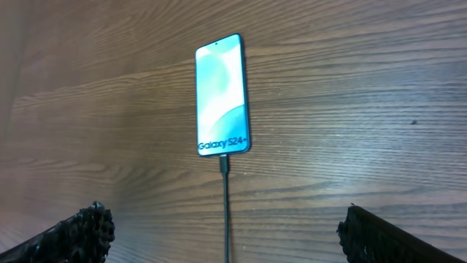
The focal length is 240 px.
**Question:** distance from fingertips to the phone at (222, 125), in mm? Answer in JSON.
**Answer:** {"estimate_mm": 212}

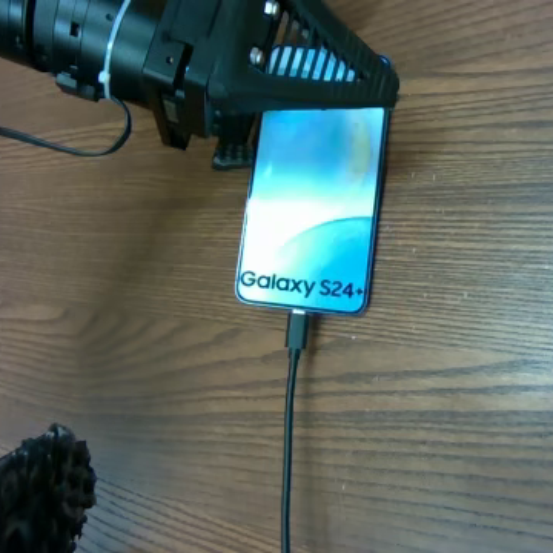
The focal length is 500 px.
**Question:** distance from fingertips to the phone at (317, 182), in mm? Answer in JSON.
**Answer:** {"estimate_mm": 228}

